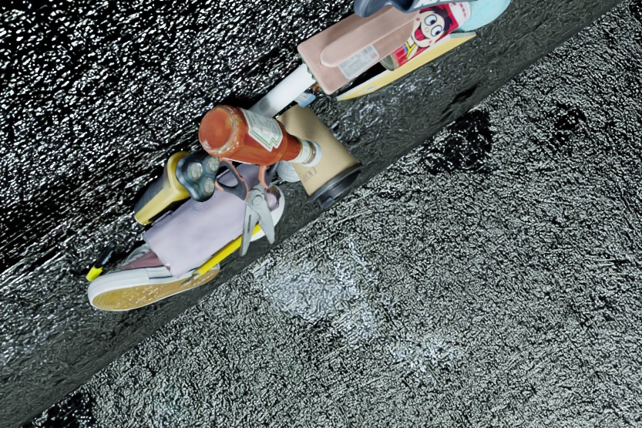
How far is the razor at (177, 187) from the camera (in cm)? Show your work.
Edge pixels: (135, 204), (218, 170)
Physical size across the line of sight: about 10.9 cm
Apparent size = sqrt((218 - 135)^2 + (204 - 170)^2) = 90 px
Focal length: about 710 px
Distance = focal length * physical size / apparent size = 710 * 10.9 / 90 = 86.0 cm
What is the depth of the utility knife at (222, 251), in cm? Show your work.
Edge pixels: (192, 277), (259, 226)
Physical size across the line of sight: about 13.3 cm
Apparent size = sqrt((259 - 192)^2 + (277 - 226)^2) = 84 px
Distance = focal length * physical size / apparent size = 710 * 13.3 / 84 = 112.4 cm
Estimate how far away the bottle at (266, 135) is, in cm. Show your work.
Edge pixels: (199, 126), (321, 153)
Physical size across the line of sight: about 14.8 cm
Apparent size = sqrt((321 - 199)^2 + (153 - 126)^2) = 125 px
Distance = focal length * physical size / apparent size = 710 * 14.8 / 125 = 84.1 cm
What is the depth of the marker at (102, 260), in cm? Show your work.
Edge pixels: (113, 243), (88, 281)
Physical size across the line of sight: about 6.8 cm
Apparent size = sqrt((113 - 88)^2 + (281 - 243)^2) = 45 px
Distance = focal length * physical size / apparent size = 710 * 6.8 / 45 = 107.3 cm
